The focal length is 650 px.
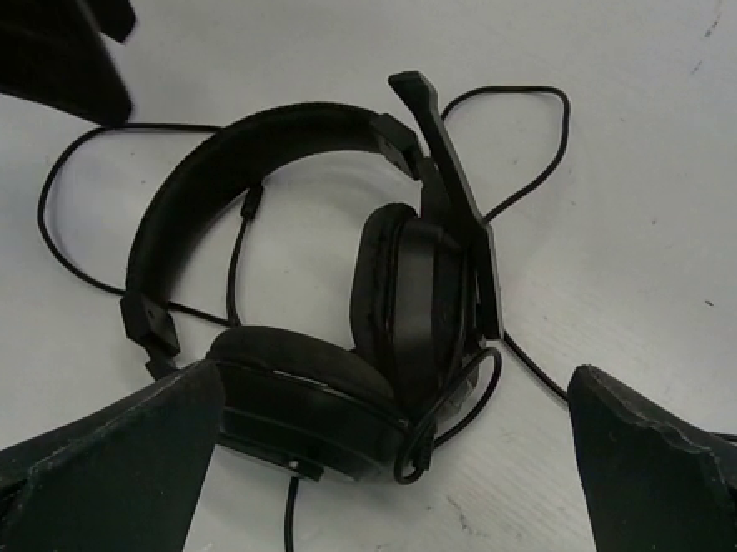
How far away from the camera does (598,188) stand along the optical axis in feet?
1.134

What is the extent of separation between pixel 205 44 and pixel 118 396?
23.2 cm

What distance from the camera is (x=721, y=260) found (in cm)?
31.8

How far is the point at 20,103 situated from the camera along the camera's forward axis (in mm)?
426

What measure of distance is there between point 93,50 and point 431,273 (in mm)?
145

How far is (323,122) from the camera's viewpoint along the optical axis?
0.336 m

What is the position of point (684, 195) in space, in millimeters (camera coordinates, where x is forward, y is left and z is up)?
(337, -169, 43)

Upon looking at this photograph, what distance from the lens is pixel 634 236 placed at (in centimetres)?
33.0

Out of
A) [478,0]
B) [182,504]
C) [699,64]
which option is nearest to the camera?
[182,504]

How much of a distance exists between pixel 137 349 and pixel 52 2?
0.169 m

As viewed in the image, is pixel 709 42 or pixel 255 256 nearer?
pixel 255 256

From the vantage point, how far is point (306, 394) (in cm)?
23.3

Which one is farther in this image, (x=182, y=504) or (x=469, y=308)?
(x=469, y=308)

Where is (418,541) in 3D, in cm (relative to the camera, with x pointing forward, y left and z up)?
(27.7, -2.2, -11.5)

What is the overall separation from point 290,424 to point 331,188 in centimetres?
16.6

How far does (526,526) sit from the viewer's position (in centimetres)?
27.3

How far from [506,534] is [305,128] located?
219 millimetres

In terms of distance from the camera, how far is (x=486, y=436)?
293mm

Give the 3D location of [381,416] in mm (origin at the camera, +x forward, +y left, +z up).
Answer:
(237, -5, -52)

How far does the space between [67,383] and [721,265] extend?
13.16 inches

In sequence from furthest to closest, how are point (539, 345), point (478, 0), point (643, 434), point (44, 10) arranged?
point (478, 0)
point (539, 345)
point (44, 10)
point (643, 434)

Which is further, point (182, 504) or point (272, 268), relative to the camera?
point (272, 268)

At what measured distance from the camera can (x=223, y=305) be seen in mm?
343
